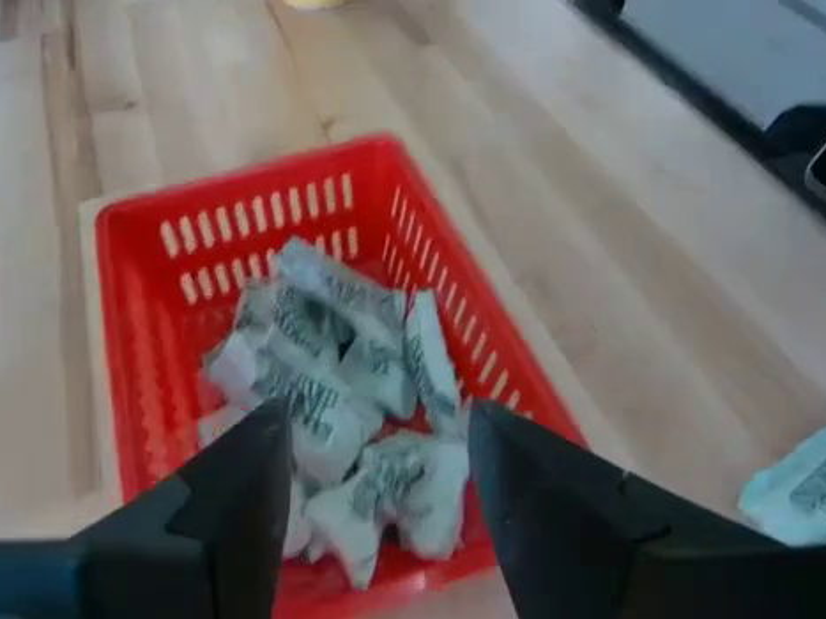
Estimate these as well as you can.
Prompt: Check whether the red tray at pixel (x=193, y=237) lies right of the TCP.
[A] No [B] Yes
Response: [A] No

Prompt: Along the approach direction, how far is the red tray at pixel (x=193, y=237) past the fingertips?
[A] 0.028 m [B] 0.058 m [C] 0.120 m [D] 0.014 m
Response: [C] 0.120 m

